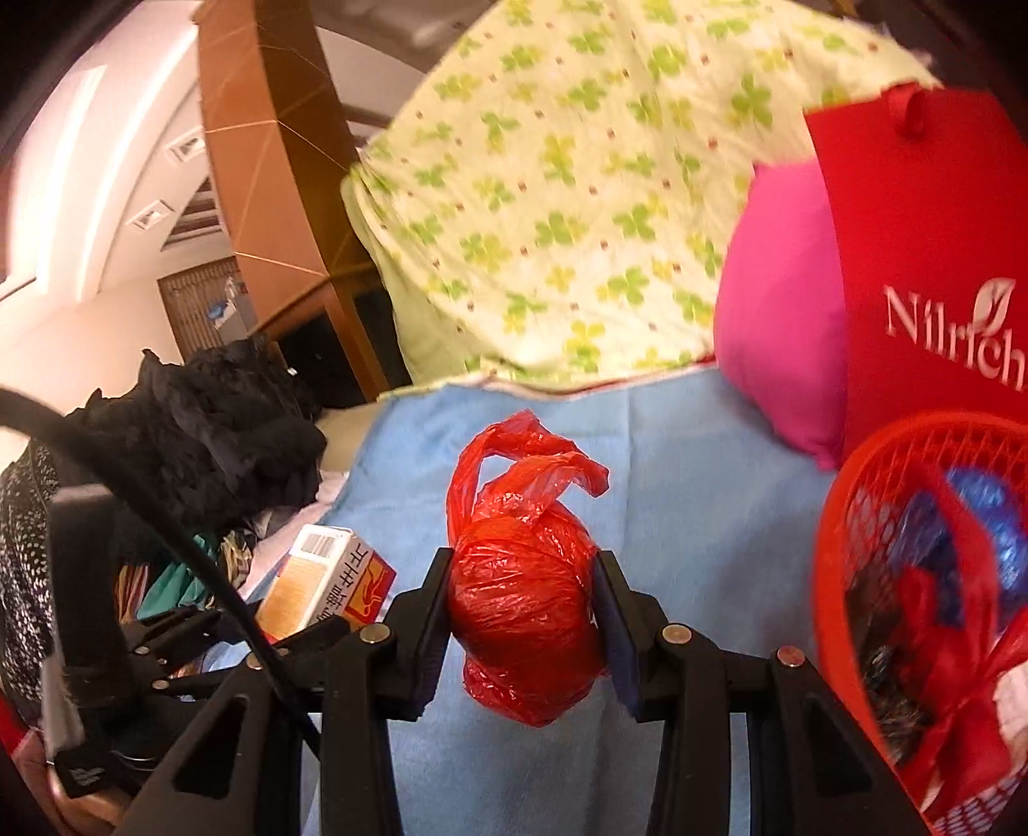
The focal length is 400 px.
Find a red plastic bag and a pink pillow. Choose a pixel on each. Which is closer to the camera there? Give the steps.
Red plastic bag: pixel (522, 552), depth ≈ 10.4 cm
Pink pillow: pixel (779, 314), depth ≈ 32.9 cm
Compare the depths: 10.4 < 32.9
Answer: red plastic bag
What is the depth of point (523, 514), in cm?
11.5
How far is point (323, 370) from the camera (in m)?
1.081
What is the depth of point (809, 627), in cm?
19.5
